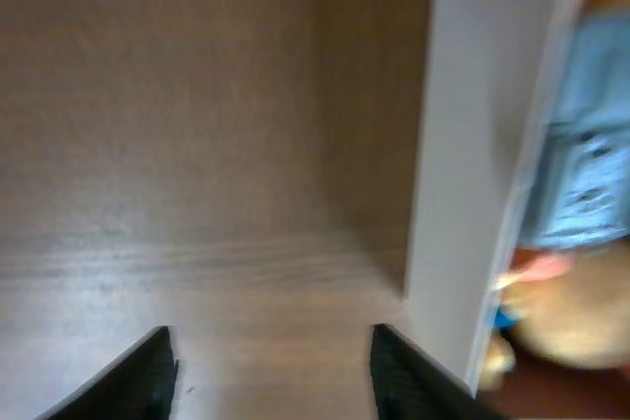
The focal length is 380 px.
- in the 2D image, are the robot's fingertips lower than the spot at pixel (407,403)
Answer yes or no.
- no
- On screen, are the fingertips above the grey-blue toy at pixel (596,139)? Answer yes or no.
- no
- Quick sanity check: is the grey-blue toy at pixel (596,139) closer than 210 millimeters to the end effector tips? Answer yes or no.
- yes
